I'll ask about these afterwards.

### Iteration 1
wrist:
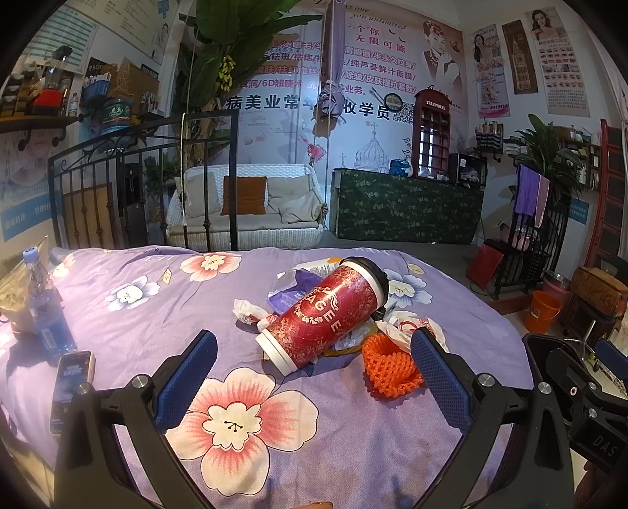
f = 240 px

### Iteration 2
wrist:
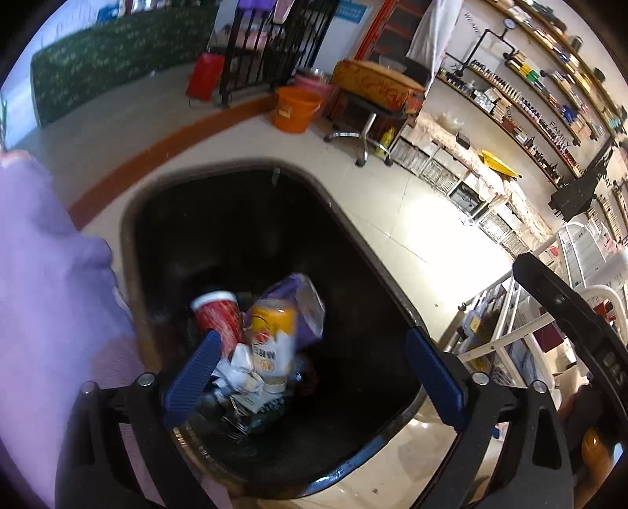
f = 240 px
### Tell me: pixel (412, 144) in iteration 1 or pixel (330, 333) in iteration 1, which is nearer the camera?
Pixel (330, 333) in iteration 1

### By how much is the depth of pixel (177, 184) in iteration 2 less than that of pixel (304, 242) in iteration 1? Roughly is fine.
1.4 m

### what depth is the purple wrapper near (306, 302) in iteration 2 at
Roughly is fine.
Roughly 0.3 m

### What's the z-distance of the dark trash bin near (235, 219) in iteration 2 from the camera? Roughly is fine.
Roughly 0.3 m

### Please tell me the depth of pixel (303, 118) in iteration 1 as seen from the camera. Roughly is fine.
Roughly 2.4 m

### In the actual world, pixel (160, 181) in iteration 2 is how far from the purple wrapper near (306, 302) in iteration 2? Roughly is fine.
Roughly 0.2 m

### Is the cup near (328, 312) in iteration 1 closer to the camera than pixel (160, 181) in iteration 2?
No

